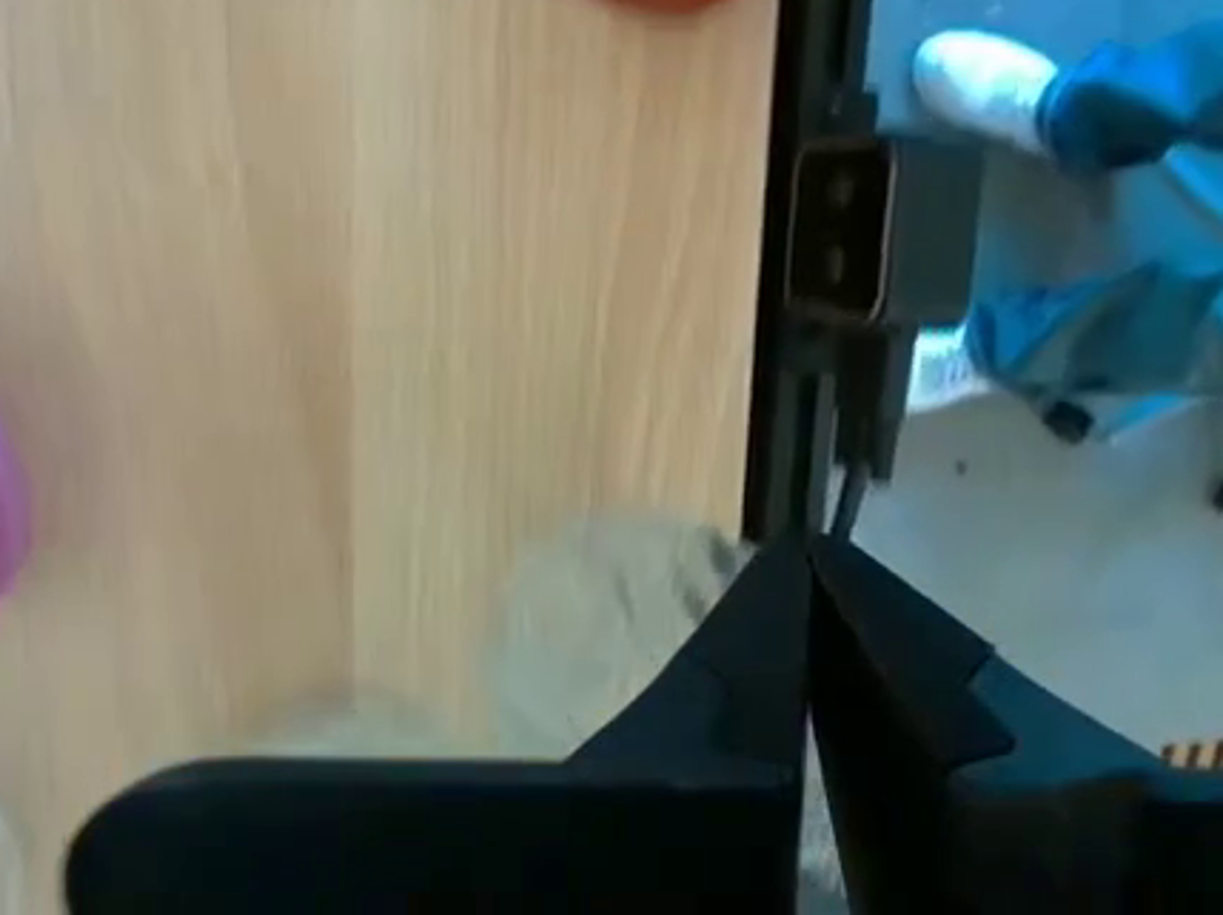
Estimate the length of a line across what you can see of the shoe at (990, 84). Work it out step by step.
Physical span: about 15.5 cm
Edges: (917, 59), (1038, 101)
Span in pixels = sqrt((1038 - 917)^2 + (101 - 59)^2) = 128 px
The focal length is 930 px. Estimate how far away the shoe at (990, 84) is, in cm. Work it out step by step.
Distance from the camera = focal length * physical span / span in pixels = 930 * 15.5 / 128 = 112.6 cm
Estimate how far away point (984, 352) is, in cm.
114.0
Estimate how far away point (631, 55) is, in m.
0.188
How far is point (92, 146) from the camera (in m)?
0.160
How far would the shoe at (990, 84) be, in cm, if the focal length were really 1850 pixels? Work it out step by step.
Distance from the camera = focal length * physical span / span in pixels = 1850 * 15.5 / 128 = 224.0 cm
